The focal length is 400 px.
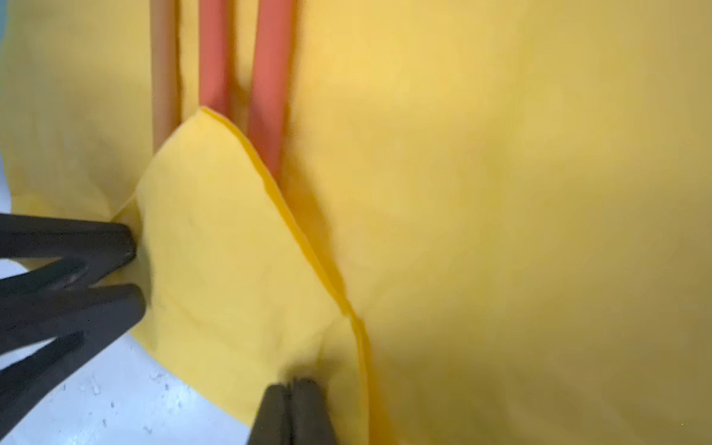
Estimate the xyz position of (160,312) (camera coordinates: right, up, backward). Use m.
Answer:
(-0.058, -0.025, -0.115)

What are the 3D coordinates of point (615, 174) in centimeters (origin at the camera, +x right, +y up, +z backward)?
(3.9, 0.8, -6.9)

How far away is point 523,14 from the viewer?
0.069 m

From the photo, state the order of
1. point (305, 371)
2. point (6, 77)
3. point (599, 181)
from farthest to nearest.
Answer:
point (6, 77) → point (305, 371) → point (599, 181)

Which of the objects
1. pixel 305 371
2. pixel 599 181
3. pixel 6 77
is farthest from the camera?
pixel 6 77

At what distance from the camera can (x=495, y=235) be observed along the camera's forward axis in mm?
78

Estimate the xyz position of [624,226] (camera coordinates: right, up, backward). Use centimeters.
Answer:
(4.0, 0.0, -7.0)

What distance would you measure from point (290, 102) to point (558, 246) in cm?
5.8

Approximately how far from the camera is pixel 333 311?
8.9 centimetres

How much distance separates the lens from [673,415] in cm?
7.3

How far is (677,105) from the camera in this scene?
0.065 meters

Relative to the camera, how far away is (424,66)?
0.251 ft

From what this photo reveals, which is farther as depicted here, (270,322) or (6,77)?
(6,77)

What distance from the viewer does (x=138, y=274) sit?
0.117 meters

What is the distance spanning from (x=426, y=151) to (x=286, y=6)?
4.1cm

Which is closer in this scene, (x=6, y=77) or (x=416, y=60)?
(x=416, y=60)

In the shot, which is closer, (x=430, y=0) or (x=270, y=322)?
(x=430, y=0)

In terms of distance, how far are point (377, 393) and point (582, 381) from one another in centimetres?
3.6

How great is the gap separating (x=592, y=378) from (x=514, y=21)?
0.056 m

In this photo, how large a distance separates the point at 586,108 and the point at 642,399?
43 millimetres

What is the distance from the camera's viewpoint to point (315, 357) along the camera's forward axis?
0.093 meters

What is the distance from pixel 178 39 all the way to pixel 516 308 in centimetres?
9.8

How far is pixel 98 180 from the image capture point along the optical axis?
0.121 metres
